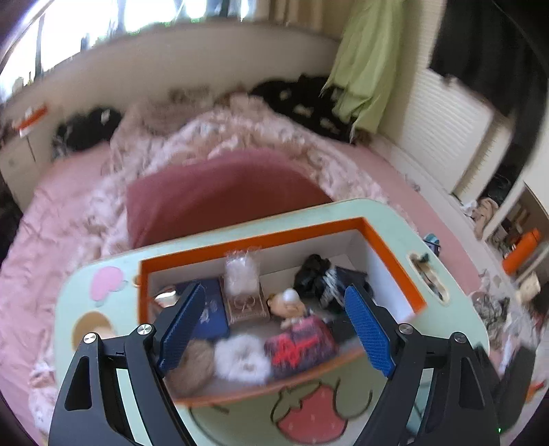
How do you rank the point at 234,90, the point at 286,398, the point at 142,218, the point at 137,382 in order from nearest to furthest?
the point at 137,382 → the point at 286,398 → the point at 142,218 → the point at 234,90

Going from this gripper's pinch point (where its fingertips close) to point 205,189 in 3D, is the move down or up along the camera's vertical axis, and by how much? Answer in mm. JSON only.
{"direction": "up", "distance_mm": 94}

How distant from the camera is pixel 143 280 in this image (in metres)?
0.166

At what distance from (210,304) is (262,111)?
96.3cm

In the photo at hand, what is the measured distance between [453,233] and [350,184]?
0.514 m

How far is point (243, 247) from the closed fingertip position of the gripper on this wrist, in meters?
0.078

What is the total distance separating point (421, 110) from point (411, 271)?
0.882 m

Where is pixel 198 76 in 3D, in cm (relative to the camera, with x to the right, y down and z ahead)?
(-43.8, -89.6, 93.4)

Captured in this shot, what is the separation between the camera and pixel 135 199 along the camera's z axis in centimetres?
33.4

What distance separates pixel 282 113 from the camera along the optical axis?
3.422 ft

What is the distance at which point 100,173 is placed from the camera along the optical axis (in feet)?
2.026

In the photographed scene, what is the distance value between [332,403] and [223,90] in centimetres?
138.1

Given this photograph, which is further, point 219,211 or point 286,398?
point 219,211

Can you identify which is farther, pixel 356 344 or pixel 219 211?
pixel 219 211

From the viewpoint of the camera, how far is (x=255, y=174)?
321 mm

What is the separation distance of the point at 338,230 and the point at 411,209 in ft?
2.149

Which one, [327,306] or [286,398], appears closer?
[286,398]

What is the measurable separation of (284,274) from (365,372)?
0.467 ft

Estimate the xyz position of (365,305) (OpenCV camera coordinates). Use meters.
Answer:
(0.042, 0.034, 0.085)

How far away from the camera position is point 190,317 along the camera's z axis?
0.083 m

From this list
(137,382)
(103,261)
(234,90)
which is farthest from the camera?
(234,90)

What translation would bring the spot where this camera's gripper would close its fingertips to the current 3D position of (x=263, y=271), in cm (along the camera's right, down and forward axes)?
(-1.0, 1.2, 10.1)

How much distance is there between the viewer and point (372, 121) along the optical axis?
859 mm

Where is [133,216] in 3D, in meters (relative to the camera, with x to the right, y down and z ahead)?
(-0.244, -0.023, 0.312)

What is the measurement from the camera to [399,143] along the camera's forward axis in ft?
2.832

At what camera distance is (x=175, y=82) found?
91.0 centimetres

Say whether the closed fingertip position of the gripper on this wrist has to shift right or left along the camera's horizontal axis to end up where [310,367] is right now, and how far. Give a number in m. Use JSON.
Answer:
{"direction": "right", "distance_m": 0.030}
